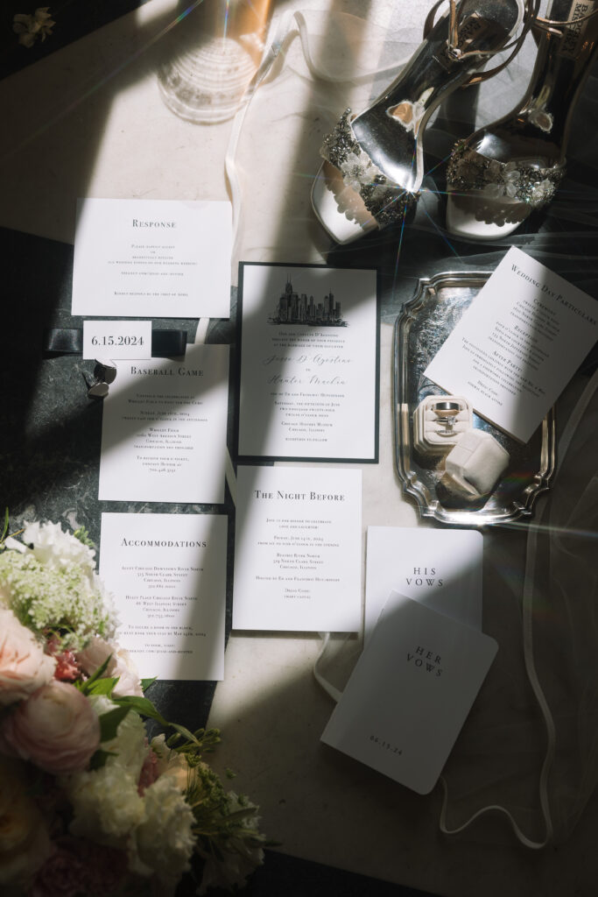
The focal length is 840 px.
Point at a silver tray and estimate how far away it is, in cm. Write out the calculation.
Location: (415, 387)
Opposite edges: (418, 282), (497, 522)
Span in the image = √((497 - 418)² + (522 - 282)²) = 253 px
Actual span ≈ 22.1 cm
Depth = focal length × actual span / span in the image = 840 × 22.1 / 253 = 73.4 cm
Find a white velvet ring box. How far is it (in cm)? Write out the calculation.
Location: (474, 464)
Opposite edges: (456, 493), (492, 436)
Span in the image = √((492 - 456)² + (493 - 436)²) = 67 px
Actual span ≈ 5.8 cm
Depth = focal length × actual span / span in the image = 840 × 5.8 / 67 = 72.7 cm
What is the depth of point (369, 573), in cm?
72.5
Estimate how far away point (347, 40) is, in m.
0.764
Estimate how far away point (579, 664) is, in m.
0.705
